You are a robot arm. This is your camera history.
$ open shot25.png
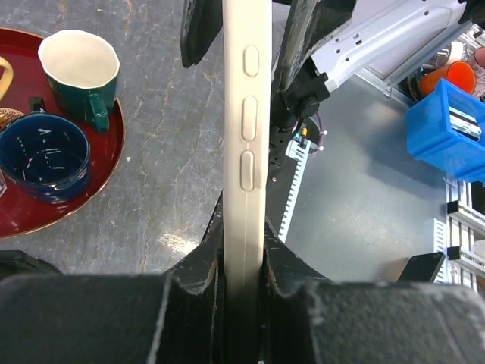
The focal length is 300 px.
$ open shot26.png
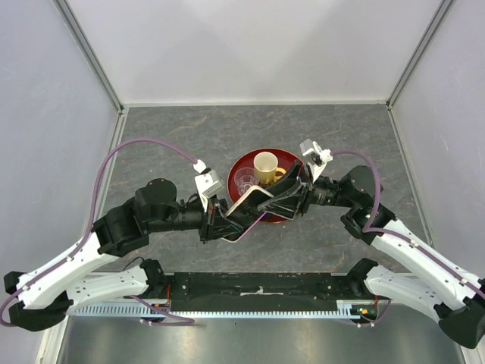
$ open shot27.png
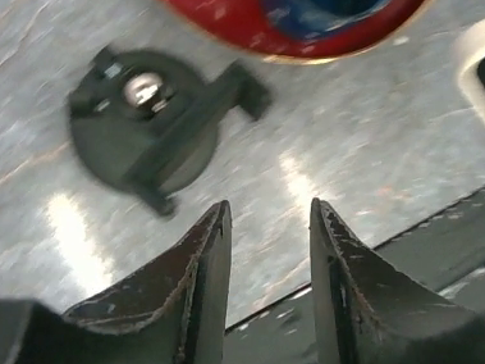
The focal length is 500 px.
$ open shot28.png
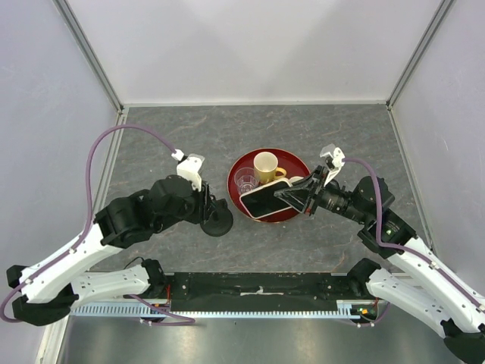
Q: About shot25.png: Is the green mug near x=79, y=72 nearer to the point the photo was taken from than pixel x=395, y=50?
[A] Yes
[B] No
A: [A] Yes
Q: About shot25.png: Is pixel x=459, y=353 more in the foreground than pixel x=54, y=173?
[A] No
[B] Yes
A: [B] Yes
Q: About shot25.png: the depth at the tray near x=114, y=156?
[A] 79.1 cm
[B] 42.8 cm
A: [B] 42.8 cm
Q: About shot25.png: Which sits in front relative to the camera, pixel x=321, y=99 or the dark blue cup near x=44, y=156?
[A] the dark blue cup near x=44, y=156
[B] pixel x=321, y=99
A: [A] the dark blue cup near x=44, y=156
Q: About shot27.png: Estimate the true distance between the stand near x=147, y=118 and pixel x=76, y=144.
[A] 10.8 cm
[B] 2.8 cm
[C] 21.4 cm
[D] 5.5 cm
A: [D] 5.5 cm
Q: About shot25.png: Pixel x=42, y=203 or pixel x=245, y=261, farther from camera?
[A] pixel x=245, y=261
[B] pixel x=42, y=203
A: [B] pixel x=42, y=203
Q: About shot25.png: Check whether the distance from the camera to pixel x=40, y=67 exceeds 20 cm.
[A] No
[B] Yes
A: [B] Yes
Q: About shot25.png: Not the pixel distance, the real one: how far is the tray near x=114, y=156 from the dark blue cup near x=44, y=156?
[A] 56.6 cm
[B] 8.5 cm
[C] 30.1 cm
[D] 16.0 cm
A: [B] 8.5 cm
